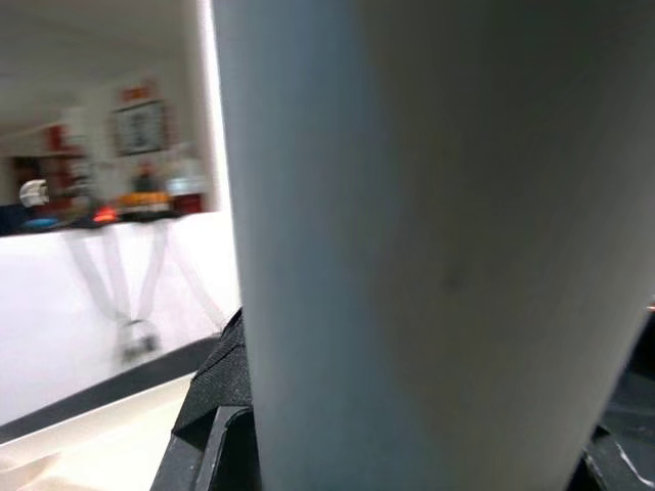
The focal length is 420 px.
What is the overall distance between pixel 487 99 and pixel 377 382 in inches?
1.43

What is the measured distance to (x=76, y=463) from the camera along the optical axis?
38.3cm

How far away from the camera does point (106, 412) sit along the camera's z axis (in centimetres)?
44.5

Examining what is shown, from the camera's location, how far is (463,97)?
0.041 meters

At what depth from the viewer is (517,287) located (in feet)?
0.157

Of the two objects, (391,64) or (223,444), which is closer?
(391,64)

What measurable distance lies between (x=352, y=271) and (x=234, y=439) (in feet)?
0.120

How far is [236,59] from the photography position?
0.049 meters

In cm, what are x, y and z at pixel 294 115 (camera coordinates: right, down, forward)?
(-0.4, -1.4, 4.6)

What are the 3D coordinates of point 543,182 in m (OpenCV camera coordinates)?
(0.022, -0.006, 0.044)

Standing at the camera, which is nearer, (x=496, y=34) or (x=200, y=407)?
(x=496, y=34)

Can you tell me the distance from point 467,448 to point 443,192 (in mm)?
36

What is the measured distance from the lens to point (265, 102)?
0.156 ft

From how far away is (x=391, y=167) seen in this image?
0.147ft

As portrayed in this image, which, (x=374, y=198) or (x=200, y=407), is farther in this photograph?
(x=200, y=407)

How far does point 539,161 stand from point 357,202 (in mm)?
19

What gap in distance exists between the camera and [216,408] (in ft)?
0.224

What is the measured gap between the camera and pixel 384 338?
0.170 feet

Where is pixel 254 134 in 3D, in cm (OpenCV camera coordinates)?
(-0.9, -1.3, 5.0)

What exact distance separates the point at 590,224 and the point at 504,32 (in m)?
0.023
